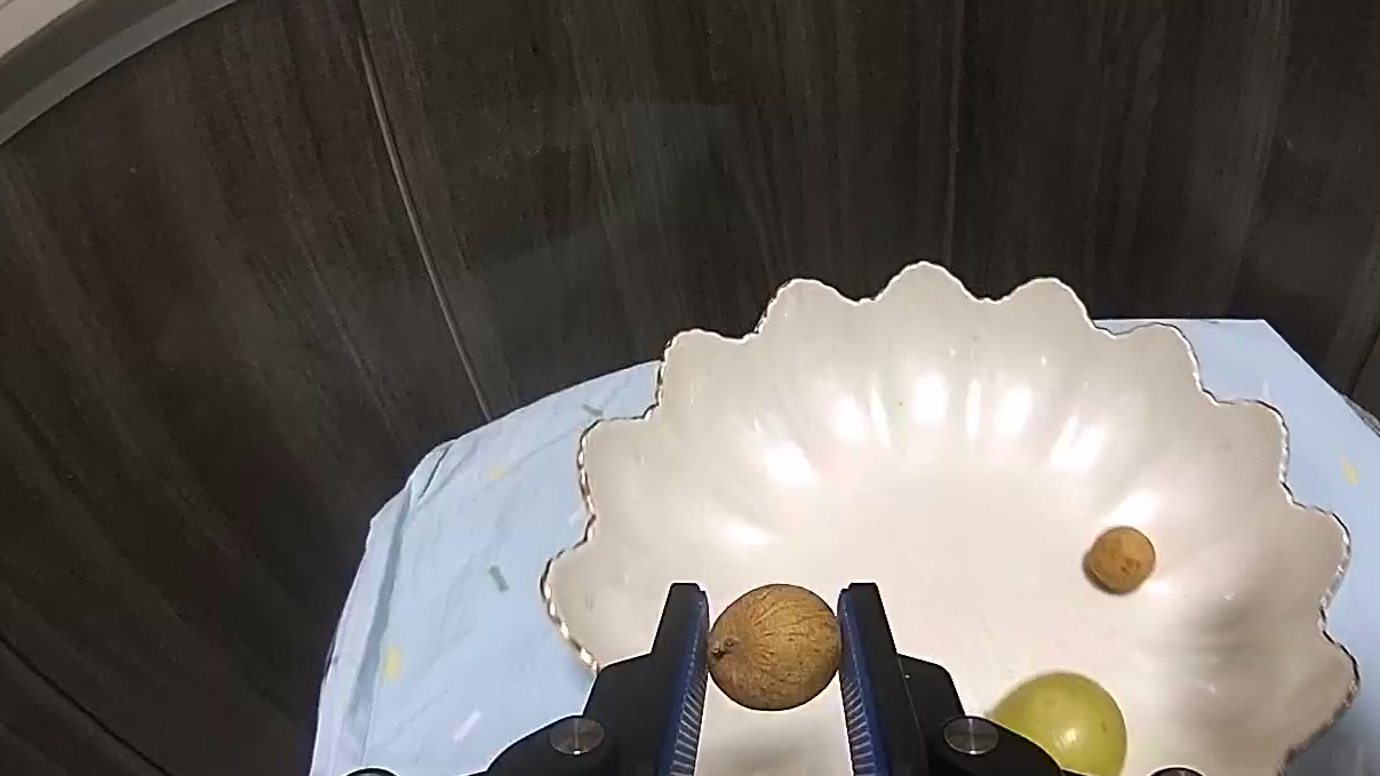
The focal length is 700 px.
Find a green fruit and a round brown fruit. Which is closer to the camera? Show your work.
Green fruit: at (1067, 721), depth ≈ 18.1 cm
Round brown fruit: at (775, 645), depth ≈ 10.5 cm
Compare the depths: 10.5 < 18.1
Closer to the camera: round brown fruit
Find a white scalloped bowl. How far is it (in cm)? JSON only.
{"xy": [895, 382], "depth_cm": 32.4}
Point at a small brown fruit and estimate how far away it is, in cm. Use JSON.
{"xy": [1121, 559], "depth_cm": 24.7}
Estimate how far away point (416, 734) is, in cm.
23.1
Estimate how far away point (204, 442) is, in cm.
29.6
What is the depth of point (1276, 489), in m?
0.23
